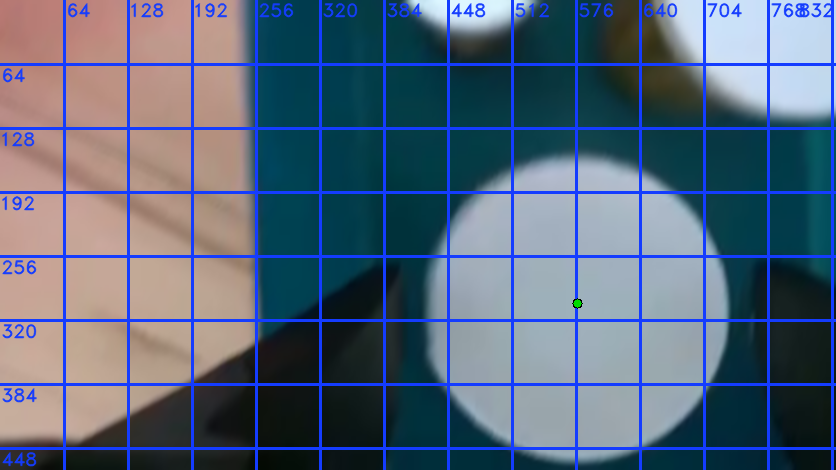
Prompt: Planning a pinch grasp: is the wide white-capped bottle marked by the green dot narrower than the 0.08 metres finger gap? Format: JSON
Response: {"estimate": true}

